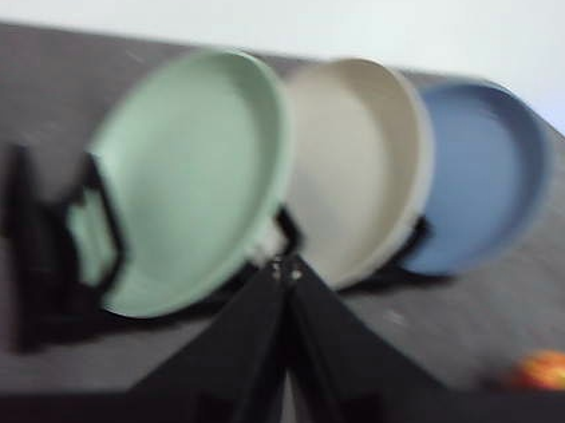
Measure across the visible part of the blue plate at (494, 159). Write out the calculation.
Real span ≈ 17.5 cm
Edges: (470, 268), (491, 84)
Span in pixels = √((491 − 470)² + (268 − 84)²) = 185 px
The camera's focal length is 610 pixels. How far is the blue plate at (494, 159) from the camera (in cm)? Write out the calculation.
Distance from the camera = focal length × real span ÷ span in pixels = 610 × 17.5 ÷ 185 = 57.7 cm
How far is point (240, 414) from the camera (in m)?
0.079
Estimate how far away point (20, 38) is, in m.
0.708
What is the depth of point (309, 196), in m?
0.519
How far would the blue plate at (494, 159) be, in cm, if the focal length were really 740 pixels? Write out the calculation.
Distance from the camera = focal length × real span ÷ span in pixels = 740 × 17.5 ÷ 185 = 70.0 cm
